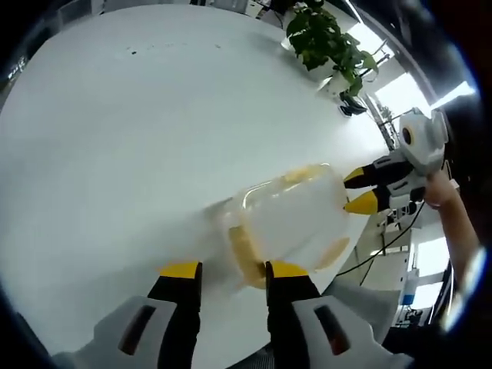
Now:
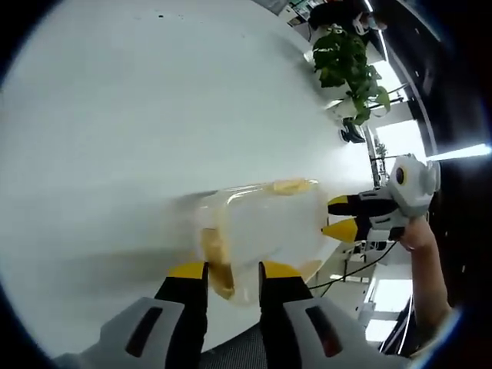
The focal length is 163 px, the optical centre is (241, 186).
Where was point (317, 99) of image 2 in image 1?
[308, 83]
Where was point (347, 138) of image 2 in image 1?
[349, 112]
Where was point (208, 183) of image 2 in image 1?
[225, 190]
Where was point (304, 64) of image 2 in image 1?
[285, 53]
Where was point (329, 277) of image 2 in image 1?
[368, 254]
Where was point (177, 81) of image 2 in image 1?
[171, 108]
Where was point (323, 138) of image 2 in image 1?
[324, 119]
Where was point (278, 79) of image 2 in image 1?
[264, 76]
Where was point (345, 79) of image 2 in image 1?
[327, 55]
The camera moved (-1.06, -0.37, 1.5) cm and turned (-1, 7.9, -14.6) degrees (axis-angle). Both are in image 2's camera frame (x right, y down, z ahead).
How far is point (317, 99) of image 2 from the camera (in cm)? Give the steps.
Same point in image 1: (308, 83)
Lens distortion: too large to triangulate
Depth by eye ≈ 45.1 cm
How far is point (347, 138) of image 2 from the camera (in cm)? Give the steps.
Same point in image 1: (349, 112)
Lens distortion: too large to triangulate
Depth by eye ≈ 59.1 cm
